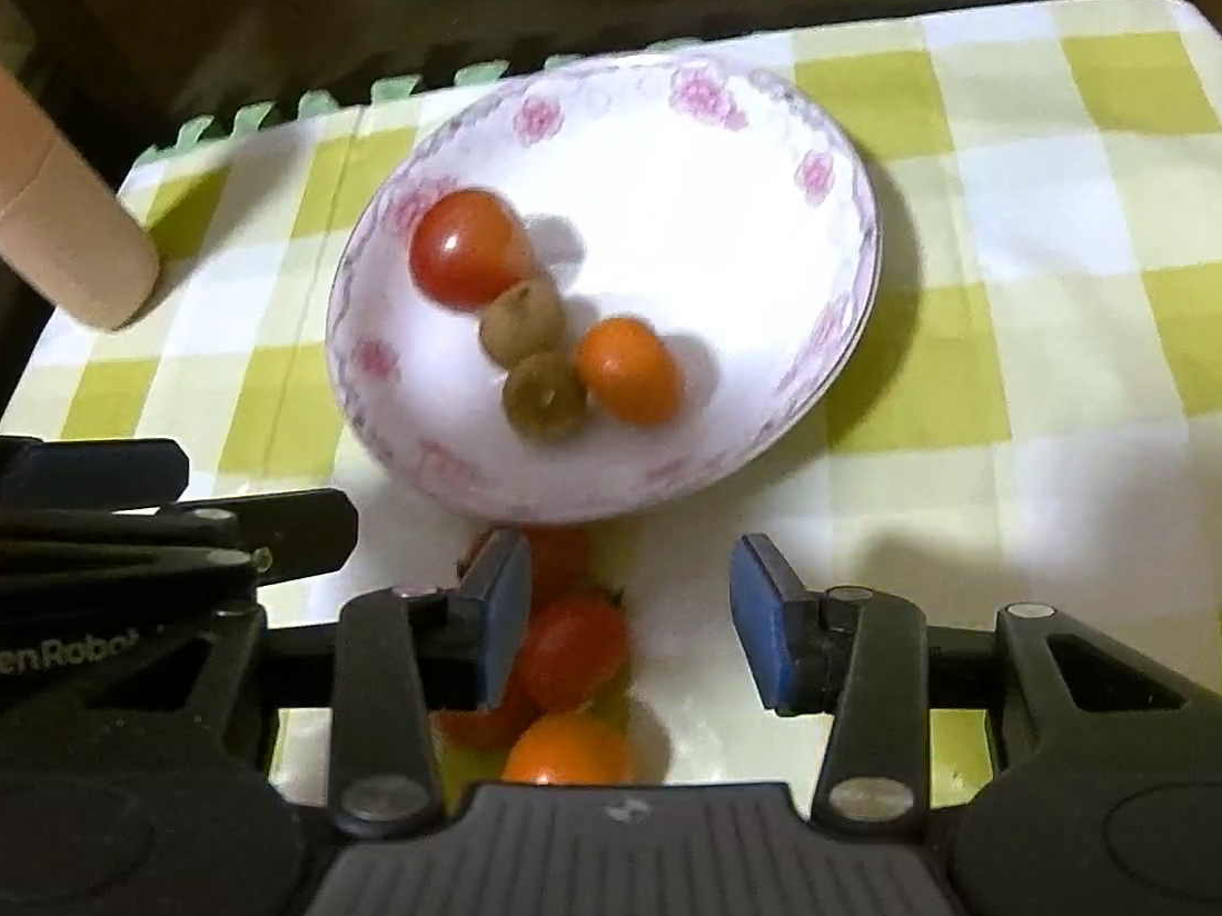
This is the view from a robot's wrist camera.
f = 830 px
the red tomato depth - 26 centimeters
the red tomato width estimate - 4 centimeters
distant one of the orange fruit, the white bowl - the white bowl
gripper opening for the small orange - 4 centimeters
